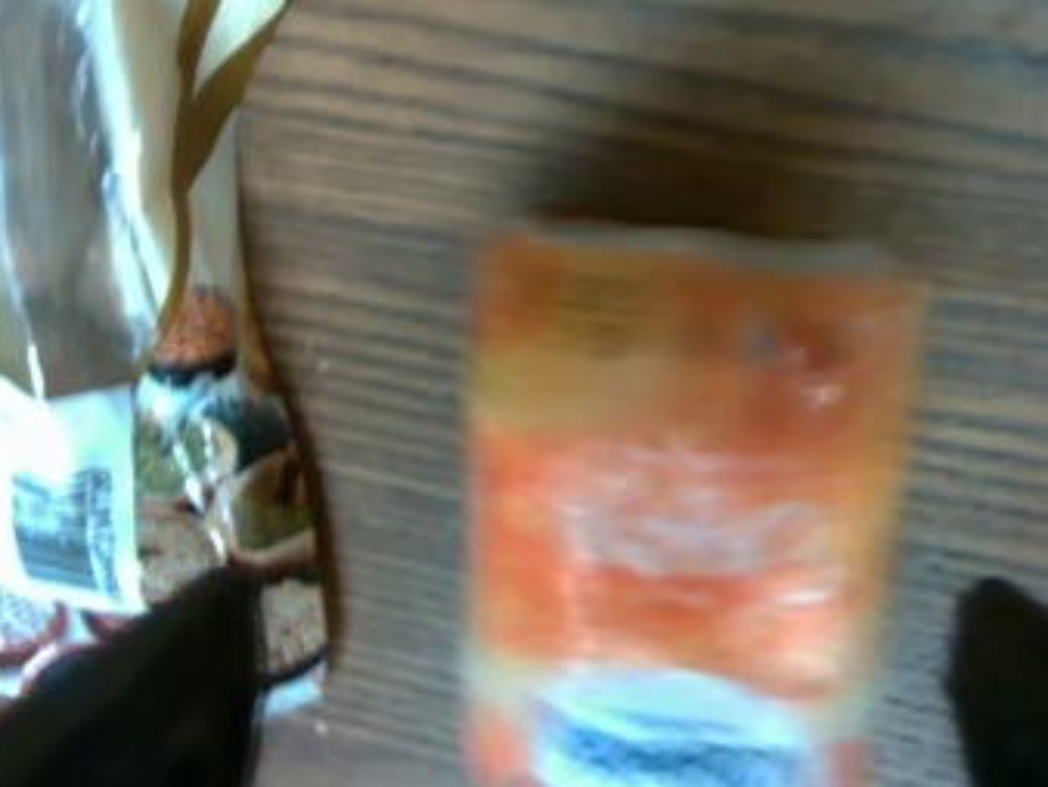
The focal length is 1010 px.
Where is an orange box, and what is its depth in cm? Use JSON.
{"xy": [692, 404], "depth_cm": 12.1}
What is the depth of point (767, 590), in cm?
12.5
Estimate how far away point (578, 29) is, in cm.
14.1
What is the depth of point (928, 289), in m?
0.138
